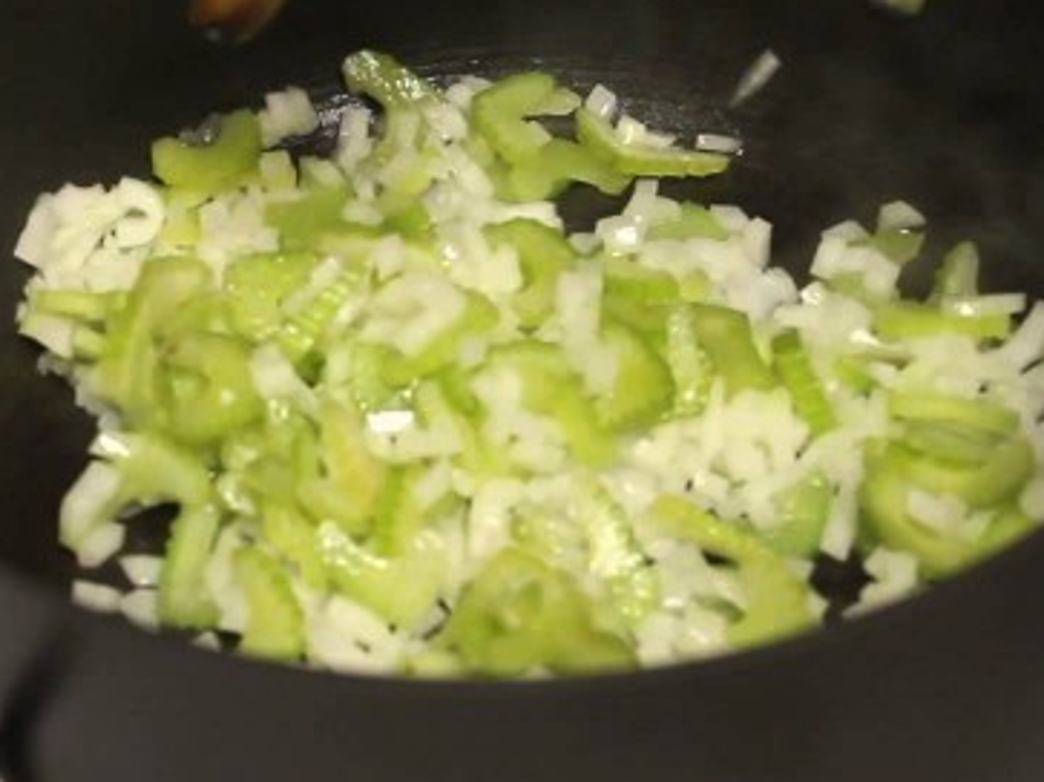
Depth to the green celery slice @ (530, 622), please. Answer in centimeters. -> 56.4 centimeters
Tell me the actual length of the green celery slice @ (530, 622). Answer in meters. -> 0.030 meters
